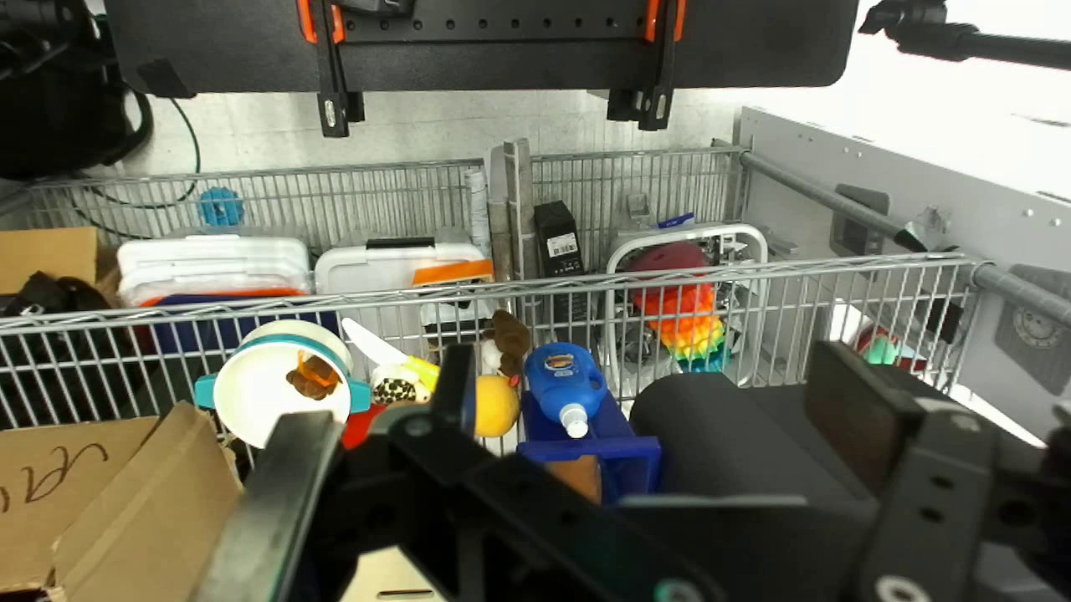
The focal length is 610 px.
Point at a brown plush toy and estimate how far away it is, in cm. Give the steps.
Location: (507, 344)
Opposite edges: (494, 373), (516, 318)
Apparent span = √((516 - 494)² + (373 - 318)²) = 59 px
Real span ≈ 6.0 cm
Distance = focal length · real span / apparent span = 610 · 6.0 / 59 = 62.0 cm
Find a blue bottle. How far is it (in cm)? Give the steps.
Location: (566, 383)
Opposite edges: (538, 404), (599, 371)
Apparent span = √((599 - 538)² + (404 - 371)²) = 69 px
Real span ≈ 7.0 cm
Distance = focal length · real span / apparent span = 610 · 7.0 / 69 = 61.9 cm
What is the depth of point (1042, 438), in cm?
60.4
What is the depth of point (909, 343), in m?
0.749
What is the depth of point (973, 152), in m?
0.765
